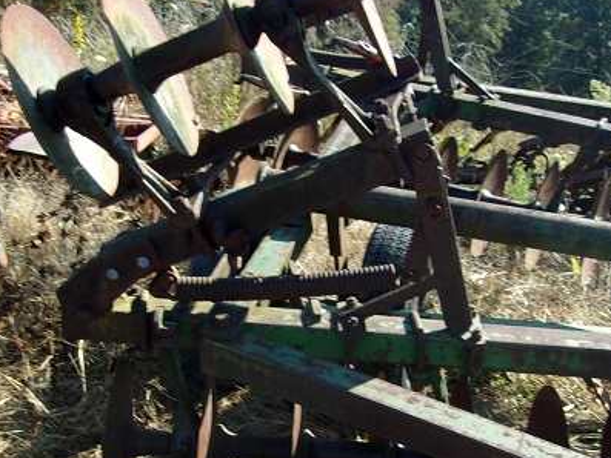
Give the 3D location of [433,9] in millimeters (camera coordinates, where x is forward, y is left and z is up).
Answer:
(3845, -557, 944)

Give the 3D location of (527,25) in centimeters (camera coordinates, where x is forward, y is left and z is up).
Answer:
(2192, -553, 504)

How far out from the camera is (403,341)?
2.29m

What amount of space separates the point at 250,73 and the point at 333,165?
11.9 ft

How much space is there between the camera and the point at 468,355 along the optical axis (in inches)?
89.2

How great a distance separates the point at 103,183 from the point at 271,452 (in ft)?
3.19

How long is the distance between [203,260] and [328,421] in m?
0.83

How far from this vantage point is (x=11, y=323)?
346 centimetres

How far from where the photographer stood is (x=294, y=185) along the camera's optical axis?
2.19m

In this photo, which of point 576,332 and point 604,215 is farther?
point 604,215

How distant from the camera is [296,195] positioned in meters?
2.20

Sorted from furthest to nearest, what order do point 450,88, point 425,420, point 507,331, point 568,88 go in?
1. point 568,88
2. point 450,88
3. point 507,331
4. point 425,420

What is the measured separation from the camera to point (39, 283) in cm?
373

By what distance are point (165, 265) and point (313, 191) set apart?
433 mm

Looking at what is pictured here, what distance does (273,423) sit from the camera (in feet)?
10.7

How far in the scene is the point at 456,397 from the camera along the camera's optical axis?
261 cm

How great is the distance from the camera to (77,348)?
3.51m

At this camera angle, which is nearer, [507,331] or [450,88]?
[507,331]

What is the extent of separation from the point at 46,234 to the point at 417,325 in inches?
83.0

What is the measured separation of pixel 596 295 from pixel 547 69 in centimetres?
1653

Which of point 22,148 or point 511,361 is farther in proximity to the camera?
point 22,148

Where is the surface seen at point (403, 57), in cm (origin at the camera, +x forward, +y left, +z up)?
(295, -33, 57)

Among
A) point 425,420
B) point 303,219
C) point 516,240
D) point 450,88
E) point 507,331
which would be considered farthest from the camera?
point 450,88
